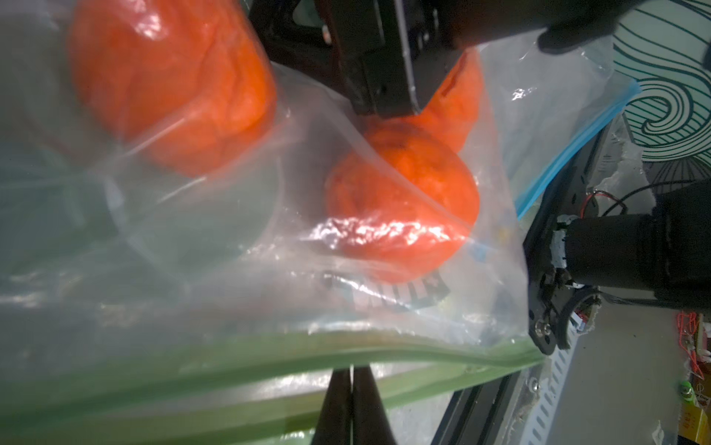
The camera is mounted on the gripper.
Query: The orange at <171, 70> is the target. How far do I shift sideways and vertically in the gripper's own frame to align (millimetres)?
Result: Left: 51 mm, up: 93 mm
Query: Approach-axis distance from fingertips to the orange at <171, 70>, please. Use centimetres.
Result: Roughly 1.9 cm
